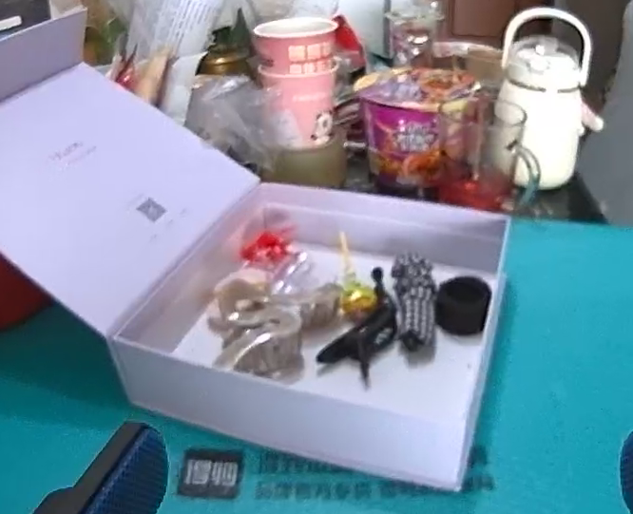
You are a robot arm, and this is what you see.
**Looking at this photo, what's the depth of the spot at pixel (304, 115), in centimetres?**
It's roughly 60.9 centimetres from the lens.

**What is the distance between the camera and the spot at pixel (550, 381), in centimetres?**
Maybe 37.0 centimetres.

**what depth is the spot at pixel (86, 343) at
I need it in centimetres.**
The depth is 43.9 centimetres.

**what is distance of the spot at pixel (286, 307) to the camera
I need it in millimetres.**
Close to 407 millimetres.

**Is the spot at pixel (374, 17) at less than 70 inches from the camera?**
Yes

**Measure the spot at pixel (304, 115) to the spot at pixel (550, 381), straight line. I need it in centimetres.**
Around 37.7 centimetres, point to point.

